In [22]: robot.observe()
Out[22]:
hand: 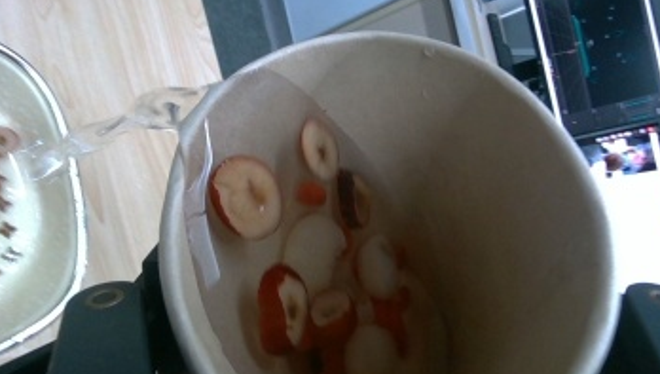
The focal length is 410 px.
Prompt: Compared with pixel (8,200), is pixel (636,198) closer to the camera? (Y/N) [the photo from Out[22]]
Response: N

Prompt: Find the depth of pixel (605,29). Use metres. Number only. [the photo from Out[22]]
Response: 1.45

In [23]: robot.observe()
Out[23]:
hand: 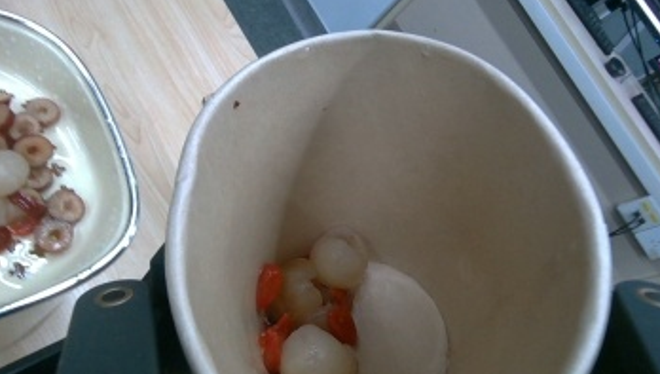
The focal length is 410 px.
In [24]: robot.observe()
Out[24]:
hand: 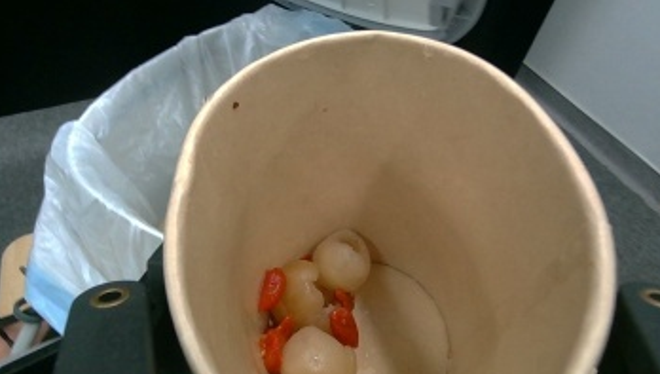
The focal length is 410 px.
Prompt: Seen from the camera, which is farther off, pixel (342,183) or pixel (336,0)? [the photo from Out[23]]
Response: pixel (336,0)

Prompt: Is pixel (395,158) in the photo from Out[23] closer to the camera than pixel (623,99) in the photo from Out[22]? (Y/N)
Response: Y

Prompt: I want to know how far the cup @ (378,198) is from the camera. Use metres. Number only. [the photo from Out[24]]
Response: 0.14

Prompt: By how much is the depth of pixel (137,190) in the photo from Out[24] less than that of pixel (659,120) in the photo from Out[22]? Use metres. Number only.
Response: 1.18

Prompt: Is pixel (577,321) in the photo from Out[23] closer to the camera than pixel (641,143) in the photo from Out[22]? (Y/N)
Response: Y

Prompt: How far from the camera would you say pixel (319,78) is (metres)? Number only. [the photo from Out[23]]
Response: 0.09

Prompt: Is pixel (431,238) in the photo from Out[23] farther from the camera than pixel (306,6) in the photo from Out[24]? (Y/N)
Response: N

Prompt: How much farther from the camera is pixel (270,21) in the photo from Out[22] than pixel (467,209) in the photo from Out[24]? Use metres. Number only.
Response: 1.51

